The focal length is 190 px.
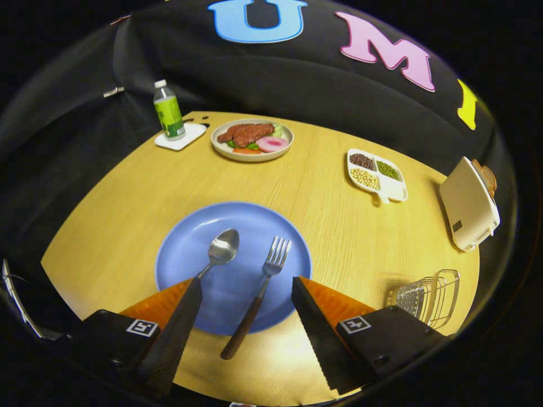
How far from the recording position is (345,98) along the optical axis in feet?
1.560

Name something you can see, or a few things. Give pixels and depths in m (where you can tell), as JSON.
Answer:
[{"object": "divided bean tray", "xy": [377, 175], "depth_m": 0.371}, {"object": "spoon", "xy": [219, 251], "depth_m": 0.229}, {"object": "toaster", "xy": [469, 212]}, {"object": "wire cutlery holder", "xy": [432, 294]}, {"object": "blue plate", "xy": [186, 249], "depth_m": 0.226}, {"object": "fork", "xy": [257, 299]}]

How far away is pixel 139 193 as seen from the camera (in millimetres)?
300

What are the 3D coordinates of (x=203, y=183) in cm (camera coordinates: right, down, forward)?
(-12.6, -4.3, 33.1)

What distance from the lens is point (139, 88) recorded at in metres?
0.498

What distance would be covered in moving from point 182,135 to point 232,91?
289 millimetres

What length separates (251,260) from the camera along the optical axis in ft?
0.755

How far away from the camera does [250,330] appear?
15.2 centimetres

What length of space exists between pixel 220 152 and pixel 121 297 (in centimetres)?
37.6

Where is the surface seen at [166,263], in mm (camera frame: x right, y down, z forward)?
(-135, 89, 200)

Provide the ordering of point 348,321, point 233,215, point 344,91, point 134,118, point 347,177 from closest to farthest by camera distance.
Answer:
point 348,321 → point 233,215 → point 347,177 → point 344,91 → point 134,118

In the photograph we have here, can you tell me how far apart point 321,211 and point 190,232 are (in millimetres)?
213

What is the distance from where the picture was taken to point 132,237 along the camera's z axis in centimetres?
23.3

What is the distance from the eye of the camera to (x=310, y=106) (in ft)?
1.760

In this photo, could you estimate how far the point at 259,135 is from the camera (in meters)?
0.429

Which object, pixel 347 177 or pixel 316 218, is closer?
pixel 316 218

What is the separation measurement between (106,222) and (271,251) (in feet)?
1.009

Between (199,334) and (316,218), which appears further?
(316,218)
